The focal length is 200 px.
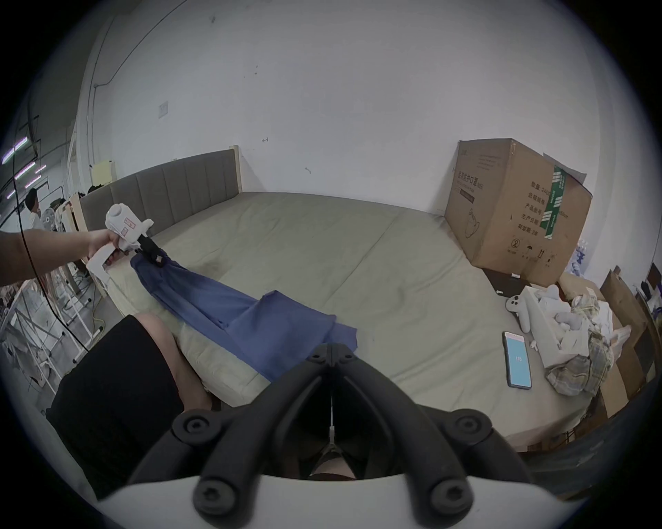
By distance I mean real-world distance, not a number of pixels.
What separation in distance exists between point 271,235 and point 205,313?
0.426m

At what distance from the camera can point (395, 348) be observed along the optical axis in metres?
0.355

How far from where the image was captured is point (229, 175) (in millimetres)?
1229

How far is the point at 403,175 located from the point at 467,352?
3.497 feet

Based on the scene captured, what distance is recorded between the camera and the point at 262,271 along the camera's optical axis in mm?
543

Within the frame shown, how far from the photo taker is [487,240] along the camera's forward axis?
570 millimetres

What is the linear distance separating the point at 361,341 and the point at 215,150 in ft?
5.897

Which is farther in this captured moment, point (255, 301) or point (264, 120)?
point (264, 120)

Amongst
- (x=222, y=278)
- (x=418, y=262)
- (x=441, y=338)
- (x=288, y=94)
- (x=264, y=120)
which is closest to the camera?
(x=441, y=338)

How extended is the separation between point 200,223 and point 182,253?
12.64 inches

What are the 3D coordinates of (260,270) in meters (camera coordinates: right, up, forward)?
(-0.205, -0.016, 0.550)

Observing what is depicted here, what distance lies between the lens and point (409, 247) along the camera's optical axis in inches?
28.03

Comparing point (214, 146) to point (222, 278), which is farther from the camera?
point (214, 146)

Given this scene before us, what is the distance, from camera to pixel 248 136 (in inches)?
46.48

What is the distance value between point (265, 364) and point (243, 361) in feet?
0.179

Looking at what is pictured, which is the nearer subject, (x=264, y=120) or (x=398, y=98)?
(x=398, y=98)

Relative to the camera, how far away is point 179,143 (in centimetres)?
130.3

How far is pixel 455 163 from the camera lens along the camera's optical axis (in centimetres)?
92.6

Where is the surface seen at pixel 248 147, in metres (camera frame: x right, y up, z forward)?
(-0.624, 0.891, 1.231)

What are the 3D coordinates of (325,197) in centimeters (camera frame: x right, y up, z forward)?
(-3.6, 44.5, 124.4)

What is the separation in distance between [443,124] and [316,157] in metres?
0.840

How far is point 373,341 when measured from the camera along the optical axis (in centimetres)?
36.8

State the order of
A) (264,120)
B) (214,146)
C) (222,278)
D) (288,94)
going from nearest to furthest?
(222,278) → (288,94) → (264,120) → (214,146)
